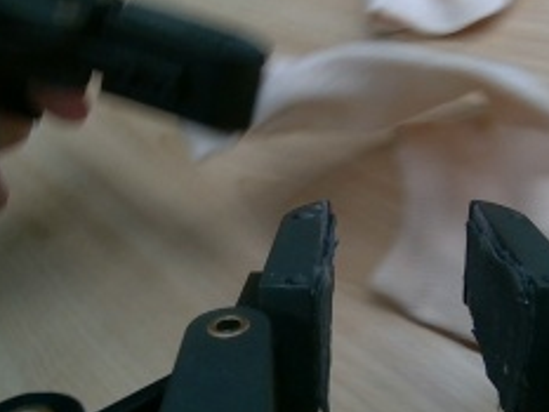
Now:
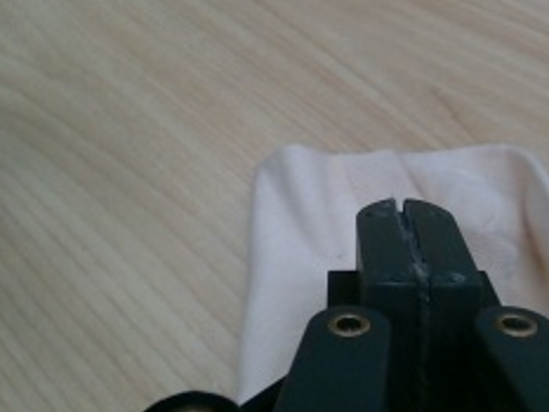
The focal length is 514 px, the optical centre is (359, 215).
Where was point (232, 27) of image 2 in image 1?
out of view
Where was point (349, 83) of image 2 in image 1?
out of view
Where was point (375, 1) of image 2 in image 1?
out of view
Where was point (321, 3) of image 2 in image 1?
out of view
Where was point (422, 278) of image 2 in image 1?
on the gripper
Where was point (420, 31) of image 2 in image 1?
out of view
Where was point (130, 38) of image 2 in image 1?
out of view
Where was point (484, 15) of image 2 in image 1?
out of view
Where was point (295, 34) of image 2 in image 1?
out of view
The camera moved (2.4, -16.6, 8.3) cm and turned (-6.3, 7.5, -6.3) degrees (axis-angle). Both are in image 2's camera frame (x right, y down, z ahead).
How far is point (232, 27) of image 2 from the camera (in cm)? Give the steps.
Same point in image 1: out of view, so can't triangulate
Depth by eye ~ 22.8 cm
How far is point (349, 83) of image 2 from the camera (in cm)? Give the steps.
Same point in image 1: out of view, so can't triangulate
Depth by eye ~ 20.5 cm
